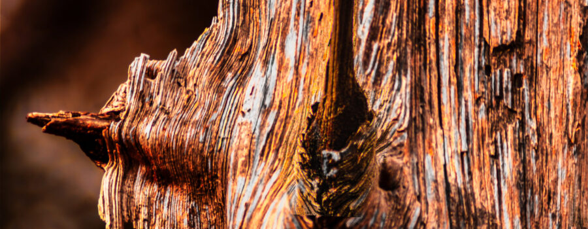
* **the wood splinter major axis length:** 4.5 cm
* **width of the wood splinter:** 1.7 cm
